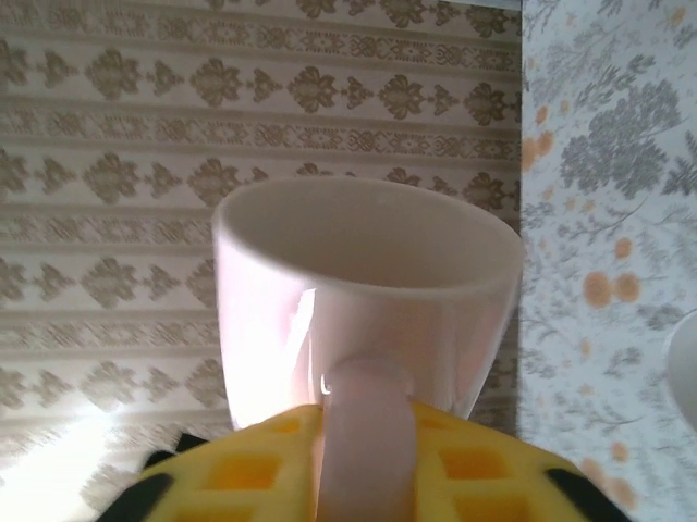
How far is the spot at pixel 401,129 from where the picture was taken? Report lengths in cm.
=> 64.2cm
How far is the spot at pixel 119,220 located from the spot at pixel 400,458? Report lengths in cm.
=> 60.8cm
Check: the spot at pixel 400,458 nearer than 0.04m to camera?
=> no
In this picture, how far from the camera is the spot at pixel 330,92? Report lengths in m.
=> 0.622m
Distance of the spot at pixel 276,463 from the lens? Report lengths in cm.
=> 6.9cm
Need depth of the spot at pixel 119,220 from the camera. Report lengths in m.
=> 0.573m
